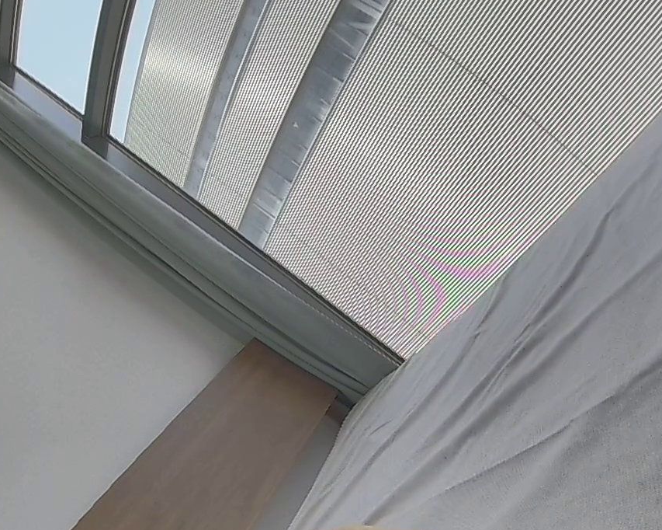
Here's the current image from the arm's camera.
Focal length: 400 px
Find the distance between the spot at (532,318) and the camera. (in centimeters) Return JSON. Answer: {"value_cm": 61.7}
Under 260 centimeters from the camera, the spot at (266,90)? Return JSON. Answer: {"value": true}
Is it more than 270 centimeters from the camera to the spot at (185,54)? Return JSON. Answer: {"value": false}
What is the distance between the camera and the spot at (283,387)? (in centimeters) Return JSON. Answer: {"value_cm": 142.4}
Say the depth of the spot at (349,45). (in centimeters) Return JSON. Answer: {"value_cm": 110.8}
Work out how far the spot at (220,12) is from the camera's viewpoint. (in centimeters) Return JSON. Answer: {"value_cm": 123.0}
